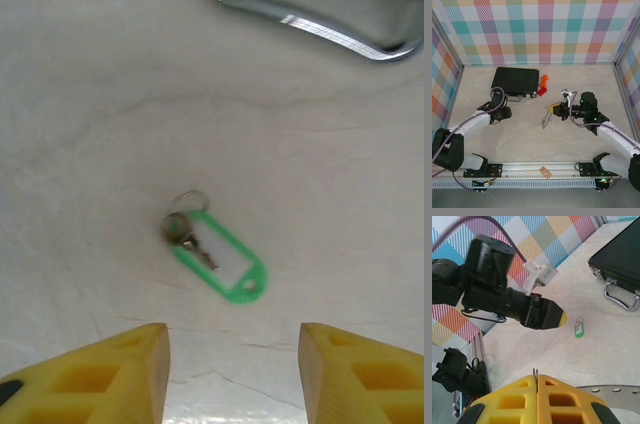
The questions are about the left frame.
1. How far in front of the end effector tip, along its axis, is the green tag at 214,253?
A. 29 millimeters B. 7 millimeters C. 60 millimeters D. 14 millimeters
C
